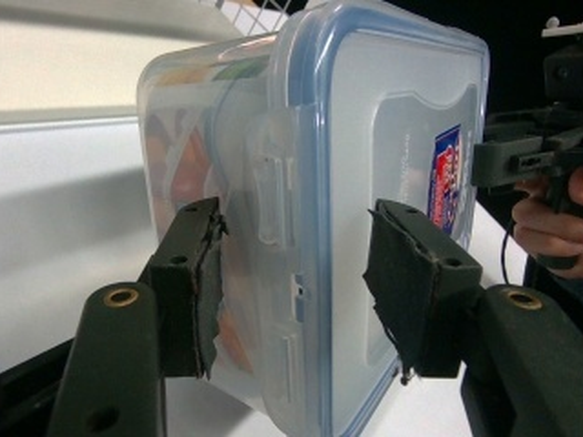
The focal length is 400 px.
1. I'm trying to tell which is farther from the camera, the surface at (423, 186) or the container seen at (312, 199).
The surface at (423, 186)
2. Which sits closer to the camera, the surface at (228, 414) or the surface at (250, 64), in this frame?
The surface at (250, 64)
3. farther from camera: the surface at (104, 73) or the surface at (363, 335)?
The surface at (104, 73)
